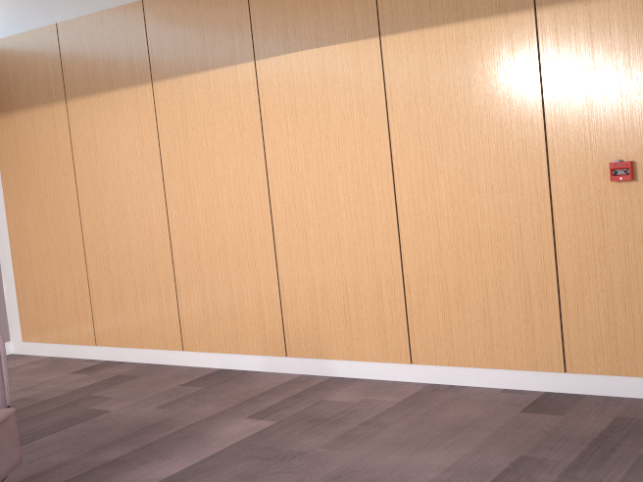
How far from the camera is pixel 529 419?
5.00 meters

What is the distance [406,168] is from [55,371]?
148 inches

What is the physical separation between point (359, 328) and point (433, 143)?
4.78ft

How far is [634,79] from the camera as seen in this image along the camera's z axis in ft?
16.2

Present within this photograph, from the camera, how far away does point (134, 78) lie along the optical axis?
7181 mm

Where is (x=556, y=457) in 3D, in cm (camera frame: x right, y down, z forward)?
(117, 108, 437)

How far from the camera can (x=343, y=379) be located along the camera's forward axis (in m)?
6.33

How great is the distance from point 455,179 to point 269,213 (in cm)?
157

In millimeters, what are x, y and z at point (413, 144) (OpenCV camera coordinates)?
(612, -646, 5803)

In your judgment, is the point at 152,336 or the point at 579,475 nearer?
the point at 579,475

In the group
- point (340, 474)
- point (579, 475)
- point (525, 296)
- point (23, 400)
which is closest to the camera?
point (579, 475)

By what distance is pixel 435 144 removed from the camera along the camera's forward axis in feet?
18.7

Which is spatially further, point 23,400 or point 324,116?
point 23,400

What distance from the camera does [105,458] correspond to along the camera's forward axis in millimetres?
5070

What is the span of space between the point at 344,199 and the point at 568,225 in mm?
1611

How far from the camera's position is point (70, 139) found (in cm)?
773

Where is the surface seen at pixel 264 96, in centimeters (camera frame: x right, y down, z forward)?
(-43, -108, 645)

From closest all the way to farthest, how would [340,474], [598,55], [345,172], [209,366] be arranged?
[340,474] < [598,55] < [345,172] < [209,366]

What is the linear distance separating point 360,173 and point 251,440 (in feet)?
6.59

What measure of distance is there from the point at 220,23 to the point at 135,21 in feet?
2.99

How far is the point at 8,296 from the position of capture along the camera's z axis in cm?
856

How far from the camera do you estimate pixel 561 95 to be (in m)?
5.20
